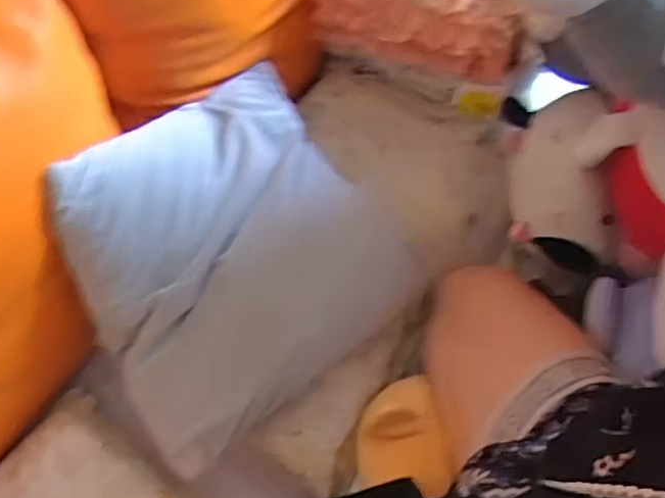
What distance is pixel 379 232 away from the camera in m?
0.835

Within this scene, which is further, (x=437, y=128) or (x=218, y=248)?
(x=437, y=128)

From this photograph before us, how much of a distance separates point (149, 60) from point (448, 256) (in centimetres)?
45.5

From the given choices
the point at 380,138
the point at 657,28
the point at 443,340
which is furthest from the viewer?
the point at 380,138

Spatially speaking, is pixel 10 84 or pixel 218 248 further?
pixel 218 248

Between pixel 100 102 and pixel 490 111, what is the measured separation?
50.0 cm

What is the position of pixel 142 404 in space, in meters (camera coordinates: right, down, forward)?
(-0.200, 0.164, 0.664)

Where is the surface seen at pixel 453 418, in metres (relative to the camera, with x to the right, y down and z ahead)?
(0.132, 0.187, 0.717)

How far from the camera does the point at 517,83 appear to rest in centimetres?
83.5

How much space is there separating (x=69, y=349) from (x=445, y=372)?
42.8 centimetres

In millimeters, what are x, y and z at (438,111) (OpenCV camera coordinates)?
(154, -200, 940)

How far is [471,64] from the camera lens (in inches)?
31.78

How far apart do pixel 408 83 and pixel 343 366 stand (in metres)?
0.438

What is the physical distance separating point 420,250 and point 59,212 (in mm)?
456

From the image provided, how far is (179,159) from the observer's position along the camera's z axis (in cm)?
69.2

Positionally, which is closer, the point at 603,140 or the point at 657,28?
the point at 657,28

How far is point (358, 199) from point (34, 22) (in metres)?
0.428

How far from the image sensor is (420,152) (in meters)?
0.912

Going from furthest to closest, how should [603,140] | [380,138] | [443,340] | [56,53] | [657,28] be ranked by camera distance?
[380,138]
[443,340]
[603,140]
[56,53]
[657,28]

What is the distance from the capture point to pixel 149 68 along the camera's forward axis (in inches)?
29.74

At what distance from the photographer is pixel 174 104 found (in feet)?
2.669

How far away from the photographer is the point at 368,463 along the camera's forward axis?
0.692 metres

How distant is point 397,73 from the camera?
3.099ft
